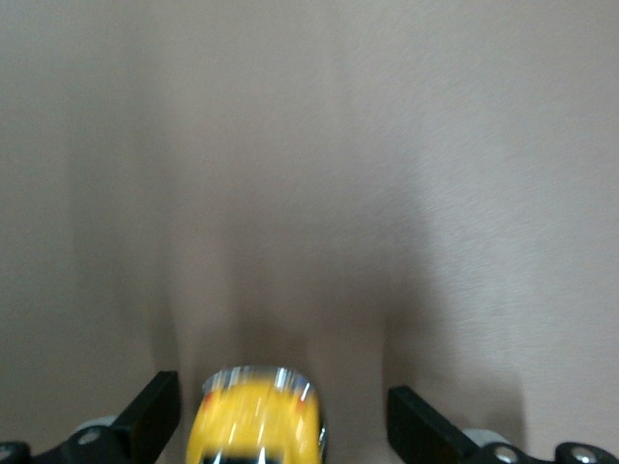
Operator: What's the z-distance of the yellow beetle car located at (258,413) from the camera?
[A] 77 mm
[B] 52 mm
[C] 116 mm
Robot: [C]
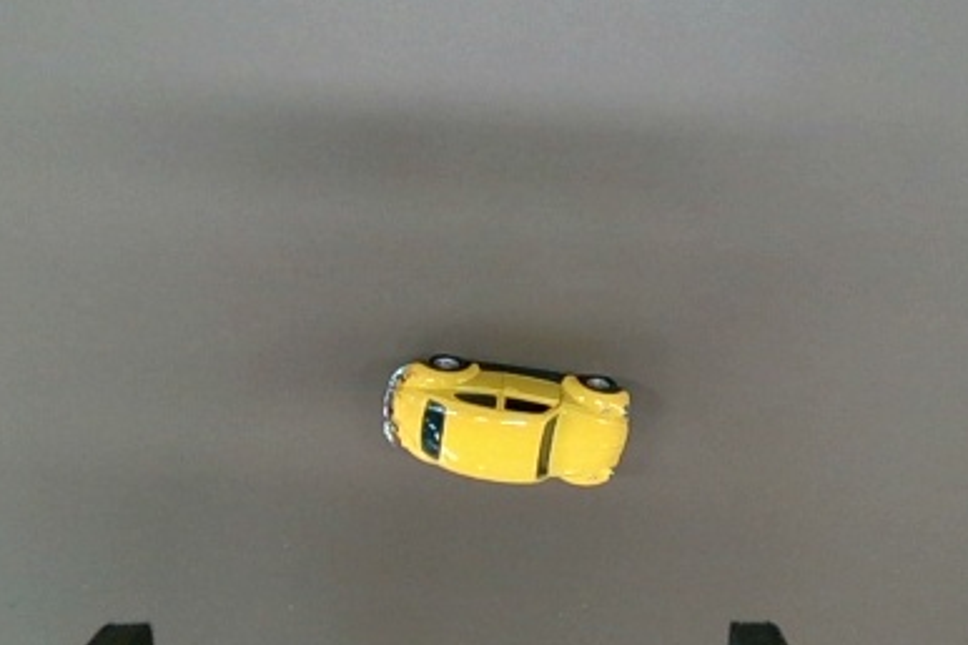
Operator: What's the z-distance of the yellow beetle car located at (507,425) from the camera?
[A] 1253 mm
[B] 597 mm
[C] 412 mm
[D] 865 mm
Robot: [C]
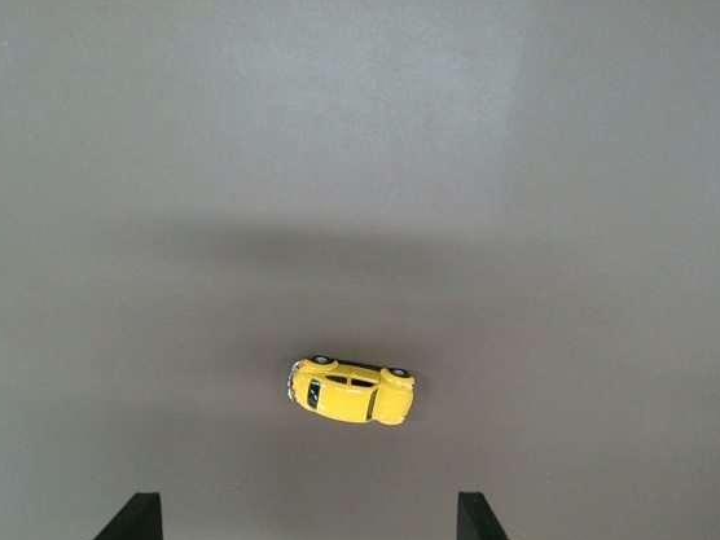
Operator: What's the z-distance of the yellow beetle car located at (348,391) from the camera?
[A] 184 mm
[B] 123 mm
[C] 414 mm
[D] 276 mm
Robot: [C]
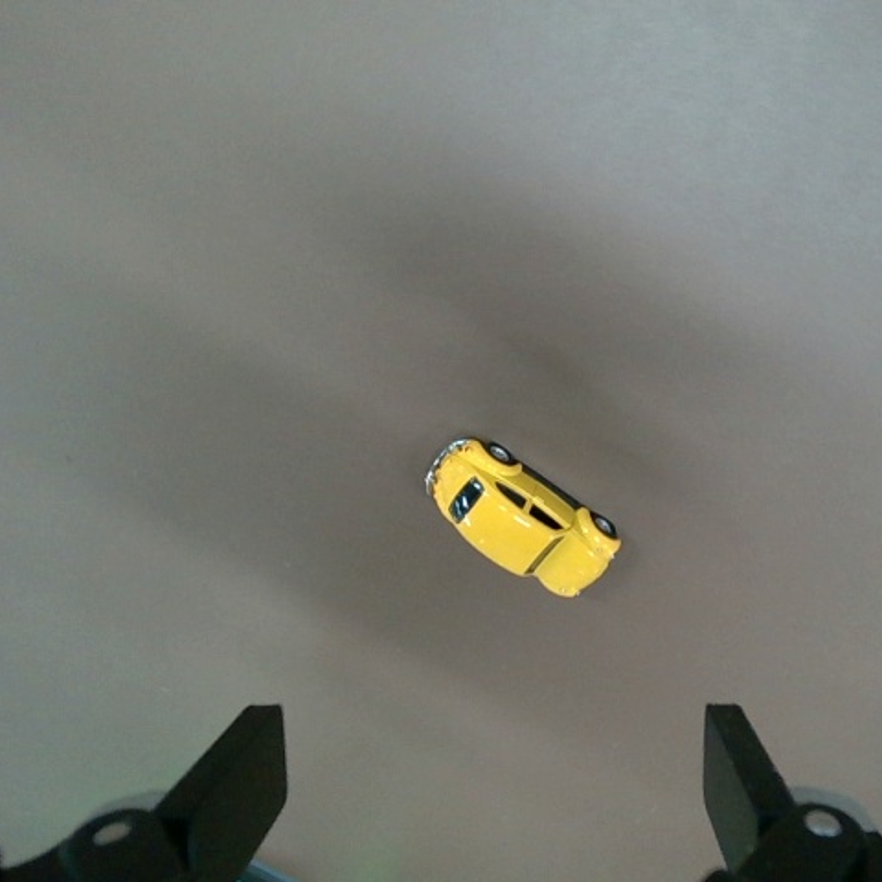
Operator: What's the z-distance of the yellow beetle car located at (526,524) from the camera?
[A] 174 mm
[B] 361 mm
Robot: [B]
